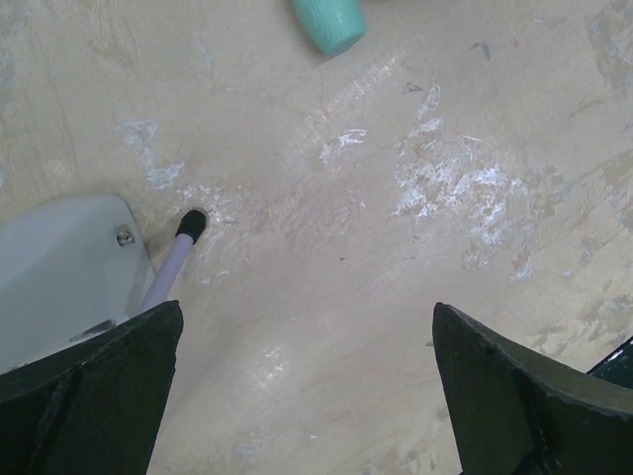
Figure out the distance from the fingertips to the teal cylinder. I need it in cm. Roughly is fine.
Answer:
Around 24cm
